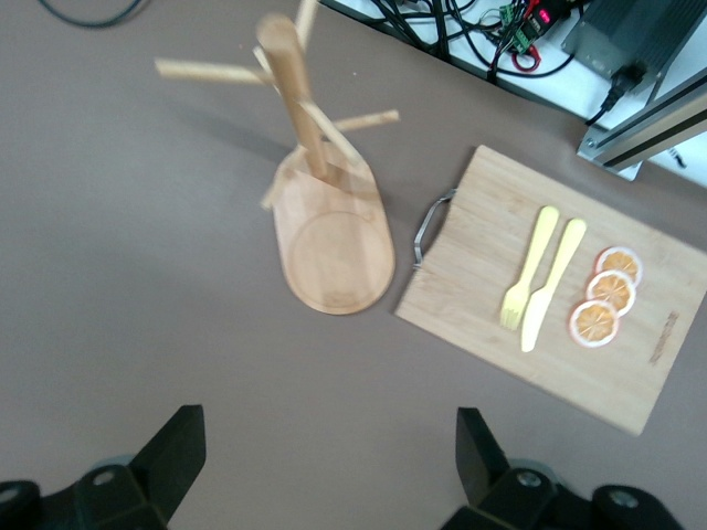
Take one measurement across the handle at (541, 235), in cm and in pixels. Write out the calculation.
Actual size ~ 9.9 cm
Opposite edges: (526, 283), (551, 207)
Size in pixels = sqrt((551 - 526)**2 + (283 - 207)**2) = 80 px
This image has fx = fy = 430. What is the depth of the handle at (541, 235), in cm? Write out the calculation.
Depth = focal length * actual size / size in pixels = 430 * 9.9 / 80 = 53.2 cm
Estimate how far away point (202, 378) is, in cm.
53.1
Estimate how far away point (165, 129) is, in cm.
55.4
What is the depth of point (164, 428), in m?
0.130
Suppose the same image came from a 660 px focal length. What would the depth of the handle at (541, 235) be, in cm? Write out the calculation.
Depth = focal length * actual size / size in pixels = 660 * 9.9 / 80 = 81.7 cm
